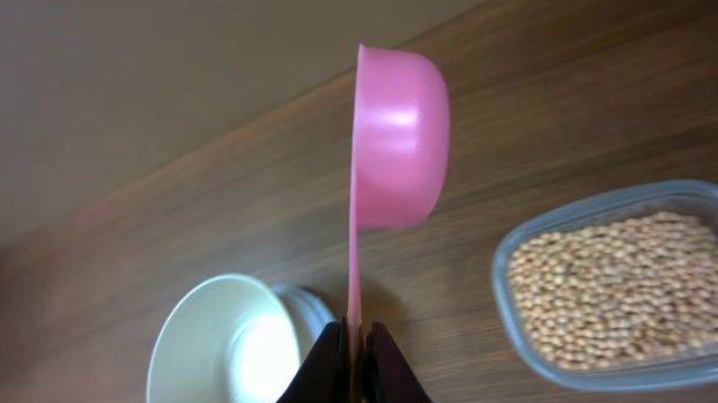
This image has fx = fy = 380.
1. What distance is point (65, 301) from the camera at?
Along the camera's viewing axis, point (65, 301) is 61.4 centimeters out.
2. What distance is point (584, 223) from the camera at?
Along the camera's viewing axis, point (584, 223) is 27.4 centimeters out.
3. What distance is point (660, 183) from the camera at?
Along the camera's viewing axis, point (660, 183) is 24.8 centimeters out.
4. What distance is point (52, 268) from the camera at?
Along the camera's viewing axis, point (52, 268) is 66.2 centimeters out.
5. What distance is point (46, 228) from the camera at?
Along the camera's viewing axis, point (46, 228) is 71.4 centimeters out.
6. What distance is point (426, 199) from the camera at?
Along the camera's viewing axis, point (426, 199) is 10.4 centimeters out.
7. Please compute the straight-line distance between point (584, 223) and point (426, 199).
The actual distance between point (584, 223) and point (426, 199) is close to 22.6 centimeters.
